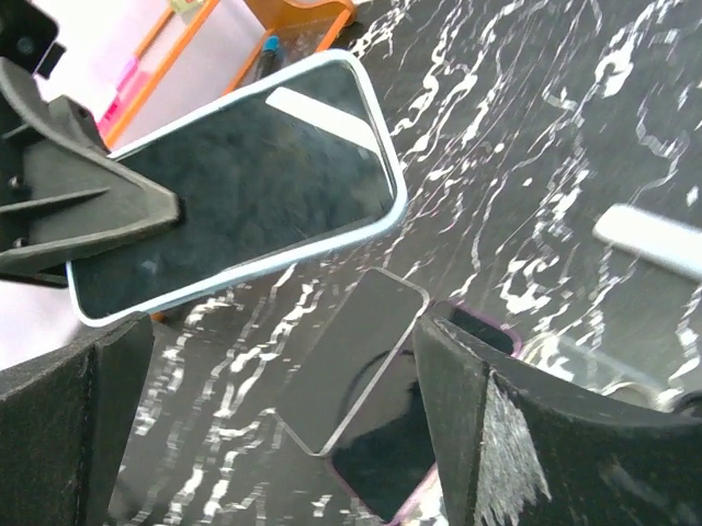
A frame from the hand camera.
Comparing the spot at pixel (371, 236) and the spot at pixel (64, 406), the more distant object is the spot at pixel (371, 236).
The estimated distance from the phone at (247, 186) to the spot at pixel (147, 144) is 5.3 cm.
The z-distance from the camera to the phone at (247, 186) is 18.4 cm.
